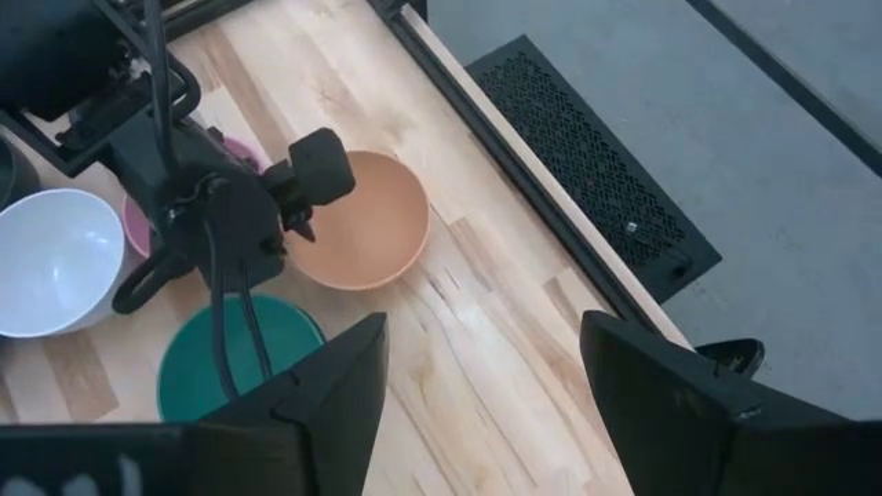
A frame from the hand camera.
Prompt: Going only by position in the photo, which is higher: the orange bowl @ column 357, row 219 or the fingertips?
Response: The orange bowl @ column 357, row 219.

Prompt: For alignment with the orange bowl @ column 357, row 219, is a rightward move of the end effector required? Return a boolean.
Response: false

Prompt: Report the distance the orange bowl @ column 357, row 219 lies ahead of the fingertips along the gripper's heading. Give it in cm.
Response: Approximately 40.0 centimeters.

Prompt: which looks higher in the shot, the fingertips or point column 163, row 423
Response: The fingertips.

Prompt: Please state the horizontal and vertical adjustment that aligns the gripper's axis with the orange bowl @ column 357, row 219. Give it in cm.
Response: Left 11.0 centimeters, then down 9.3 centimeters.

